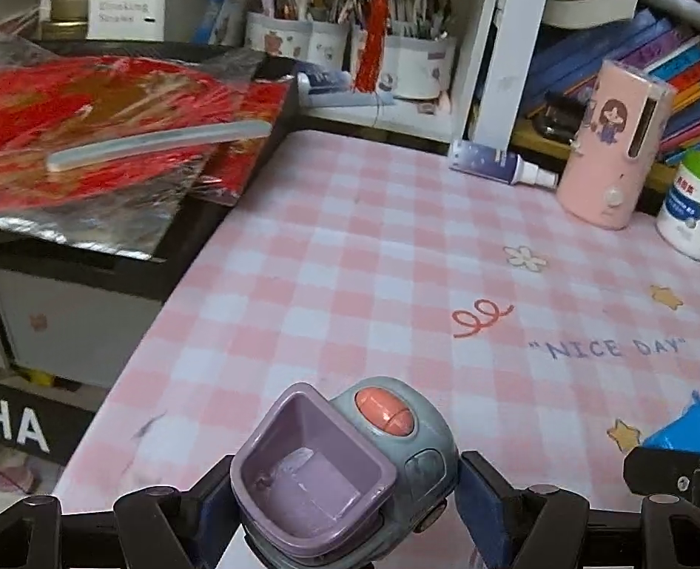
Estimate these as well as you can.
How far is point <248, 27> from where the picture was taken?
0.729 m
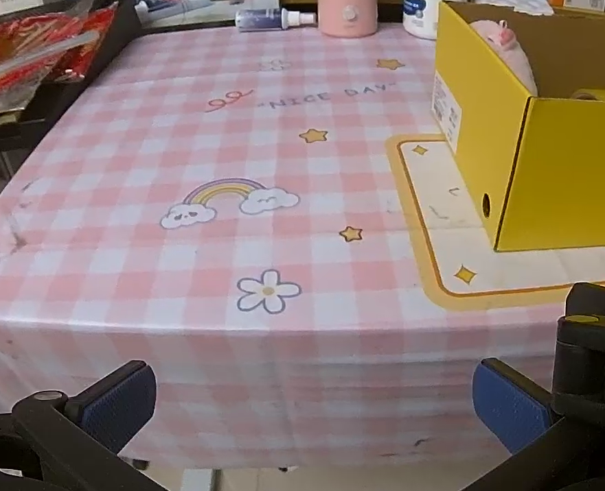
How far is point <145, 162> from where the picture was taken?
0.448 m
